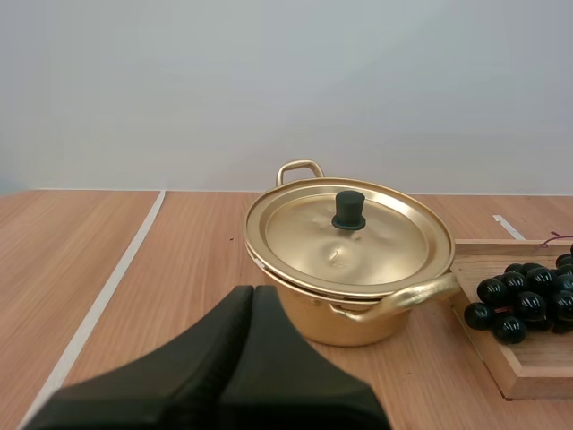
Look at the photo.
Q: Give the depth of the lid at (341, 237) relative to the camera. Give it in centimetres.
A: I'd estimate 27.3 centimetres.
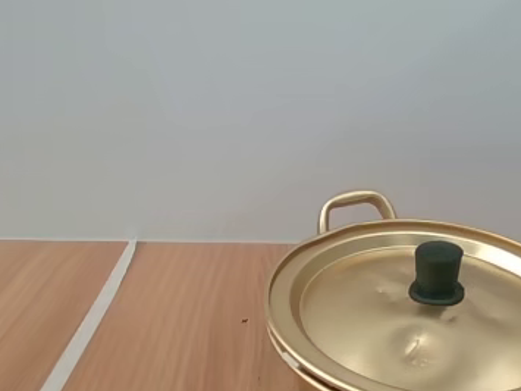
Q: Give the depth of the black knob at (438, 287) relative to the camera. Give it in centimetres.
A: I'd estimate 27.8 centimetres.
